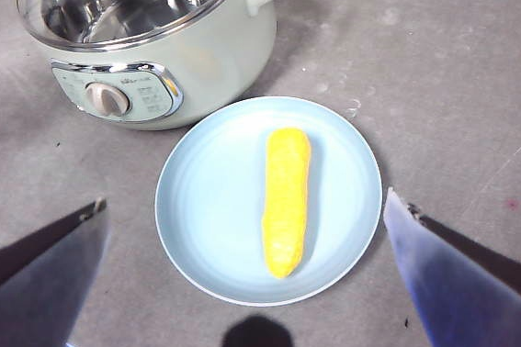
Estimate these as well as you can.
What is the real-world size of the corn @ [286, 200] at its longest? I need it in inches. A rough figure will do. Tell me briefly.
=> Around 5 in long.
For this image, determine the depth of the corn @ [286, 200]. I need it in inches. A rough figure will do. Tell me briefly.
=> It's 13 in away.
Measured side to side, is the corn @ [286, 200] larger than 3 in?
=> no
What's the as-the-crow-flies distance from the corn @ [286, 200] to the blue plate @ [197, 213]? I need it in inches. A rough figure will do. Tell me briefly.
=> Close to 4 in.
